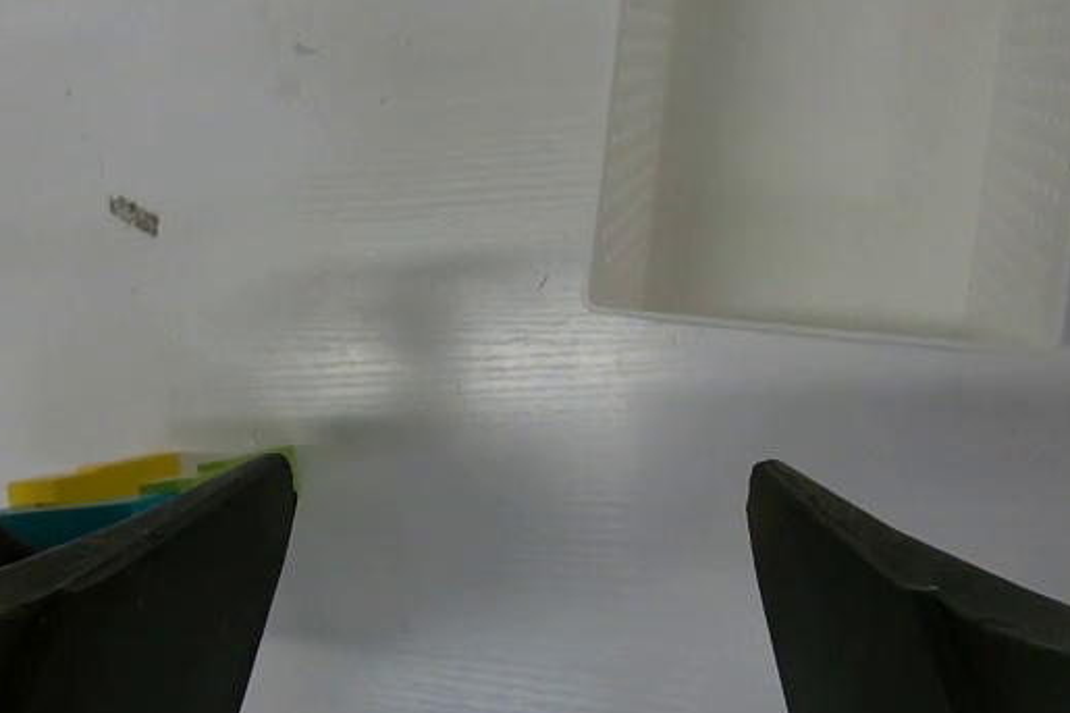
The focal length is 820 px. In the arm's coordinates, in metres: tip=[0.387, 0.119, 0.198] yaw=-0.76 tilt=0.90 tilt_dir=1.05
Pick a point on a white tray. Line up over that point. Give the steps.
White tray: pixel (850, 119)
Spot straight below the gripper: (669, 419)
Error right in the picture ≈ 0.068 m
Error up in the picture ≈ 0.111 m
Picture right, in the arm's axes = (cos(yaw), sin(yaw)) = (cos(-0.76), sin(-0.76)) = (0.725, -0.689)
Picture up, in the arm's axes = (-sin(yaw), cos(yaw)) = (0.689, 0.725)
Move = error right × picture right + error up × picture up = 0.068 × (0.725, -0.689) + 0.111 × (0.689, 0.725) = (0.126, 0.034) m
New position = tip + move = (0.387, 0.119) + (0.126, 0.034) = (0.513, 0.153) m
Length of the move = √(0.126² + 0.034²) = 0.131 m
Lined up before moving (within 0.02 m)? 0.131 ≥ 0.02, so no
